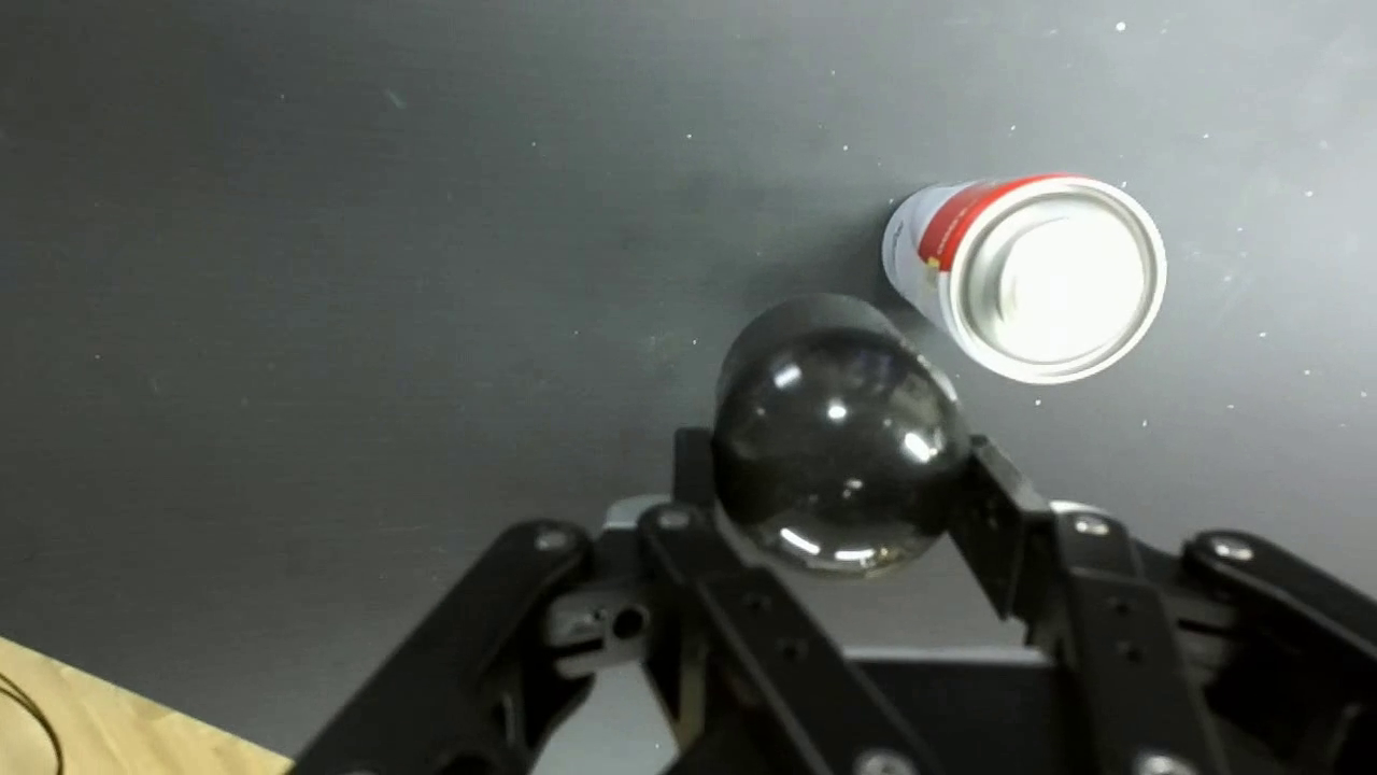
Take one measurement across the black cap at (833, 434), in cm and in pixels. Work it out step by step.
True span ≈ 4.8 cm
Opposite edges: (716, 399), (957, 471)
Apparent span = √((957 - 716)² + (471 - 399)²) = 252 px
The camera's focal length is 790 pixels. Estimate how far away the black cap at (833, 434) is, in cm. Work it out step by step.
Depth = focal length · true span / apparent span = 790 · 4.8 / 252 = 15.0 cm
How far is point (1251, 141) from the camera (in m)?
0.312
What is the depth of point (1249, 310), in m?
0.328
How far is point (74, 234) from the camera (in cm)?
37.9
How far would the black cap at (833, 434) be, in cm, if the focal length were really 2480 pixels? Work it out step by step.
Depth = focal length · true span / apparent span = 2480 · 4.8 / 252 = 47.2 cm
